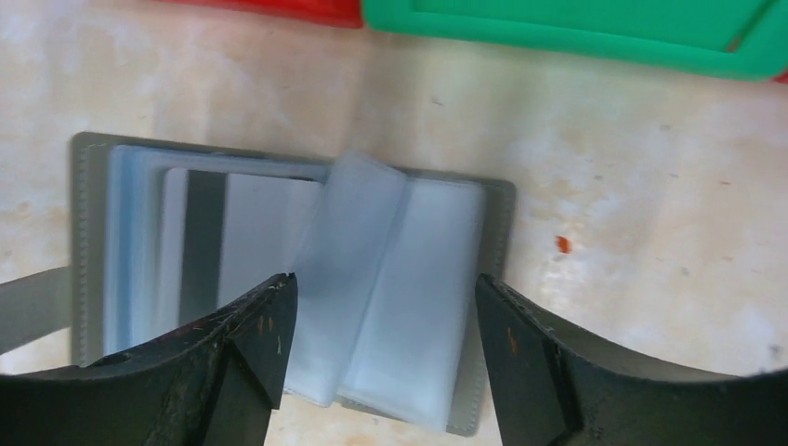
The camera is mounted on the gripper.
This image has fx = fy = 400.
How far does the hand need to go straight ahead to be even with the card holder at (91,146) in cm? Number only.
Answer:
1.5
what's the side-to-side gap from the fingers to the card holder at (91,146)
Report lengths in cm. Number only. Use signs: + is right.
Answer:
-8.7
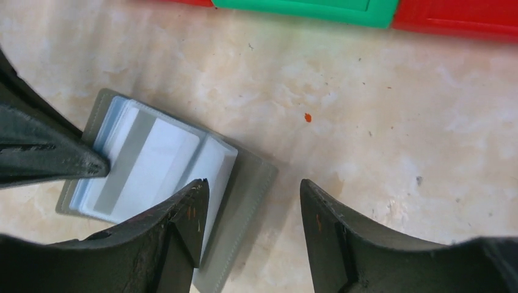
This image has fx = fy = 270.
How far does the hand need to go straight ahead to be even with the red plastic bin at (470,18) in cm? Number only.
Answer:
6.6
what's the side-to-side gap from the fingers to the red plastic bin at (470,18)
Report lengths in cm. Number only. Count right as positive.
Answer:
12.0
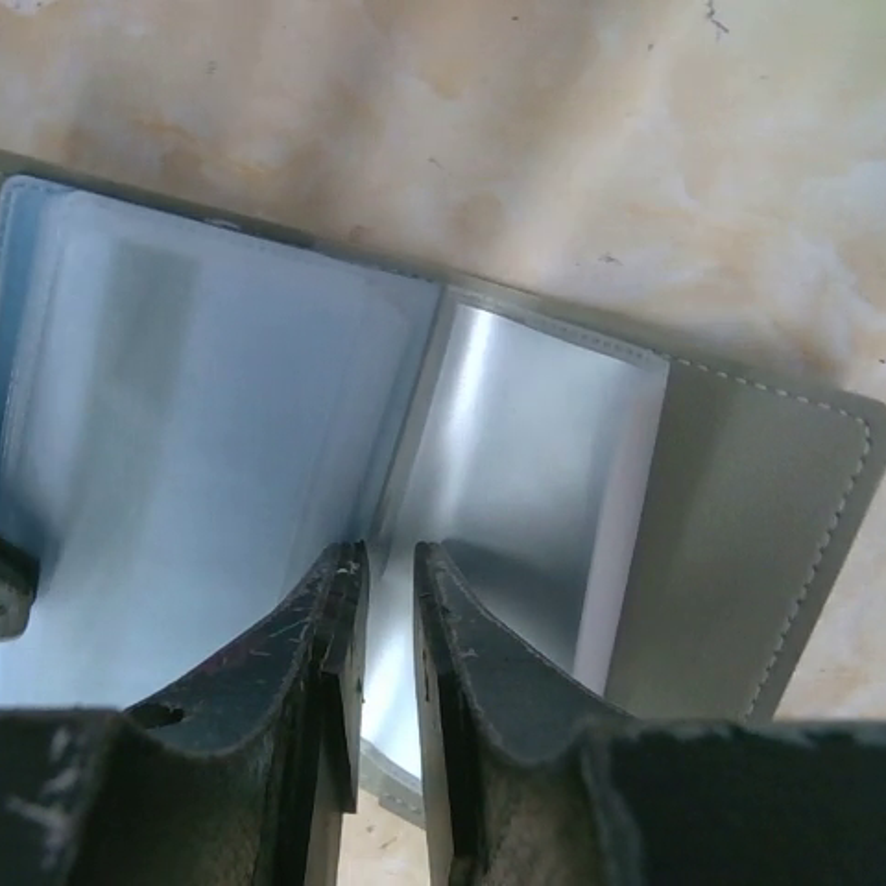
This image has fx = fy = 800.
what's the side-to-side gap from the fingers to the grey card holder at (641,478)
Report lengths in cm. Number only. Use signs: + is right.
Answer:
4.5
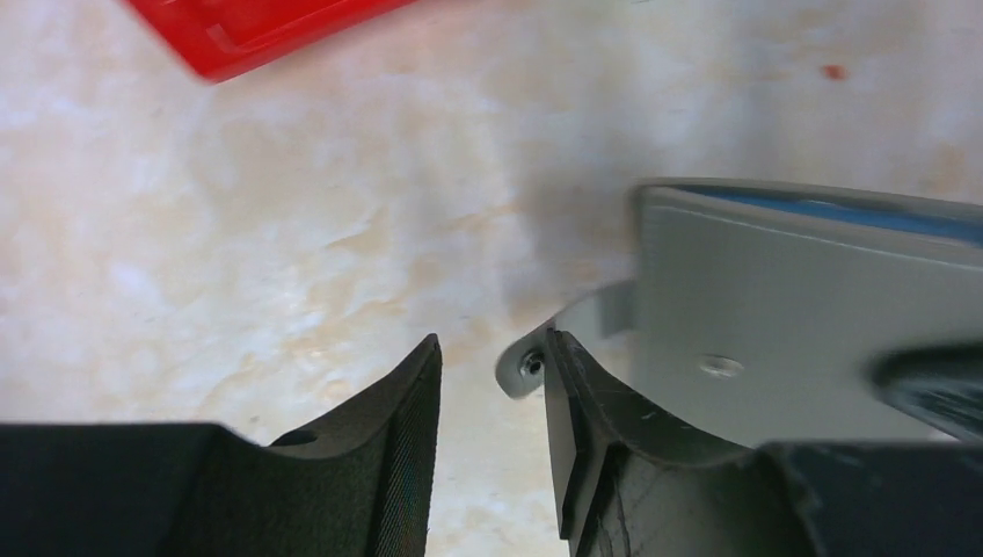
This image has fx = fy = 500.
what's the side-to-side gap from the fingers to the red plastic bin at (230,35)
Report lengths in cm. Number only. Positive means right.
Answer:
-7.9
